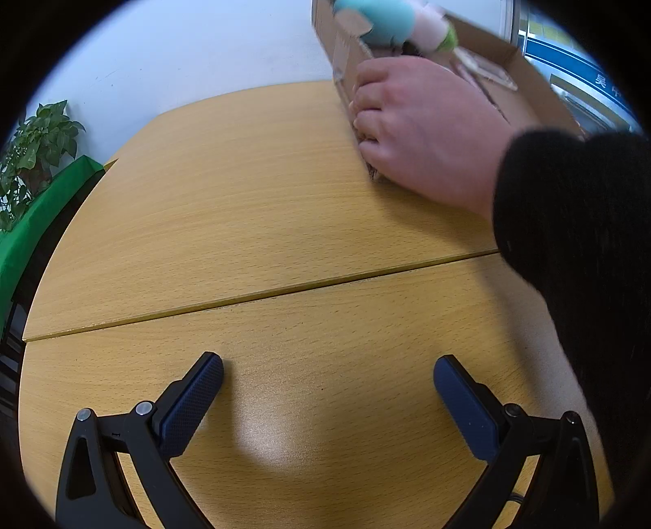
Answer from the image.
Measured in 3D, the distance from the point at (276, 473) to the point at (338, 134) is 31.7 cm.
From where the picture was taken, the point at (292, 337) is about 12.3 cm away.
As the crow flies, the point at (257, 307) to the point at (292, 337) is 2.7 cm.
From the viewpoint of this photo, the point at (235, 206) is 17.8 cm away.
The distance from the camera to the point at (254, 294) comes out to 13.5 cm.
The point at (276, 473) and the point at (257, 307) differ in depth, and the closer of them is the point at (276, 473).
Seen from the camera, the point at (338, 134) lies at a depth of 26.3 cm.
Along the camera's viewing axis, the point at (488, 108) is 8.5 cm out.
